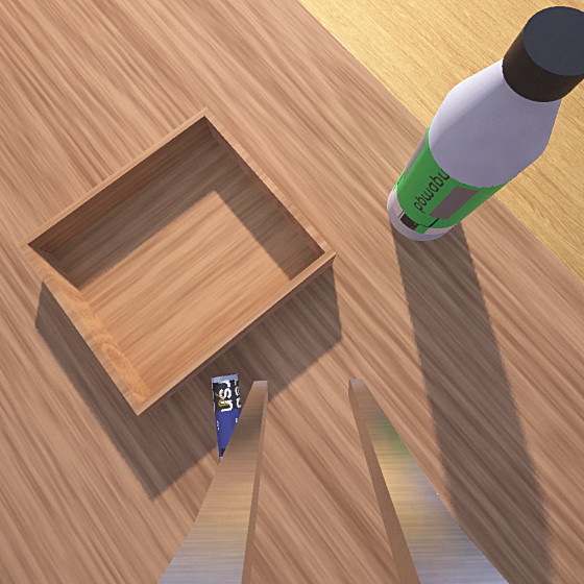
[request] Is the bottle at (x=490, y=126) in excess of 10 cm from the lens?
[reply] Yes
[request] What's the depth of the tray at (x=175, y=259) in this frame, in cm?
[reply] 26.0
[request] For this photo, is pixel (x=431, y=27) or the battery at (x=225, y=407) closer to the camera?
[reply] battery at (x=225, y=407)
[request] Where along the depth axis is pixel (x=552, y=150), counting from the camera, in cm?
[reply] 93.0
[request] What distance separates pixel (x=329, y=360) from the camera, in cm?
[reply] 24.7
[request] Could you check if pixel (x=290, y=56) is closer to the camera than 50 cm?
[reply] Yes
